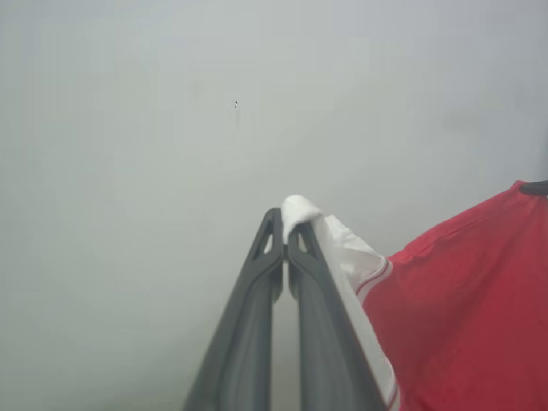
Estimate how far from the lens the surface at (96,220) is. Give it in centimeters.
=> Around 52.7 centimeters
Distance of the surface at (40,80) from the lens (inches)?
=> Around 18.5 inches
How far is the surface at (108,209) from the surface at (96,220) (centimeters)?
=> Around 3.1 centimeters
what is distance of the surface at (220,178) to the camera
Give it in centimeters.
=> Around 53.9 centimeters
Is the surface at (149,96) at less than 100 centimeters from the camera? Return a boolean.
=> True
